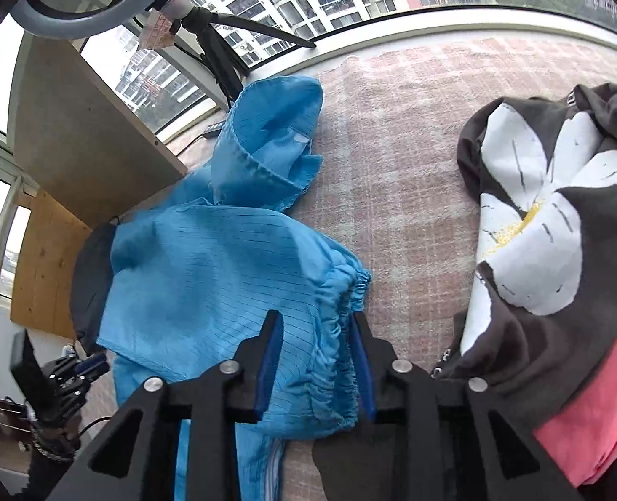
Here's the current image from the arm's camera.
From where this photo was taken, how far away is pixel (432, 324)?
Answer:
Its depth is about 171 millimetres.
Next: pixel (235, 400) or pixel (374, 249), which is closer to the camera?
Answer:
It's pixel (235, 400).
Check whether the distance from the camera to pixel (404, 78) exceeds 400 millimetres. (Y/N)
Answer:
N
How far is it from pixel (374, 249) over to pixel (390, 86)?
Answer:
Just about 202 millimetres.
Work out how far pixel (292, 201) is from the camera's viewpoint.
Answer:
Approximately 236 millimetres.
